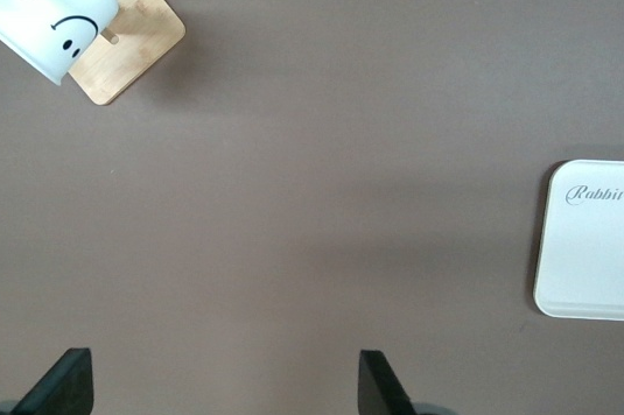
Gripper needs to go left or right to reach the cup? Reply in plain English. I'm going with left.
